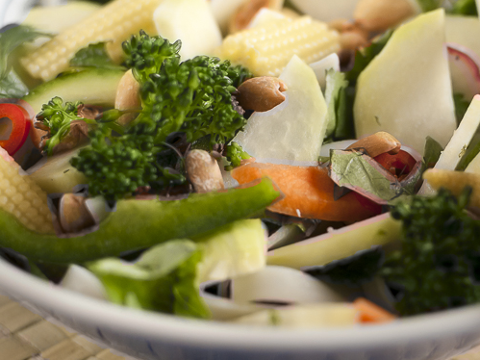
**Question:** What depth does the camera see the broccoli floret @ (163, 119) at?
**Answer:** 0.234 m

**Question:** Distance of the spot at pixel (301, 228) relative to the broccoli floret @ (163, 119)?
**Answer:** 0.038 m

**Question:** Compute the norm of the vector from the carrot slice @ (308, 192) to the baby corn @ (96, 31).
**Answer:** 0.076 m

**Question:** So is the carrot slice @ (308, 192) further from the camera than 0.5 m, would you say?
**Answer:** No

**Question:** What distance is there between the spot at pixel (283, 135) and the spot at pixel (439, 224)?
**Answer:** 0.051 m

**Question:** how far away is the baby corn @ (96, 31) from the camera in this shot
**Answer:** 0.273 m

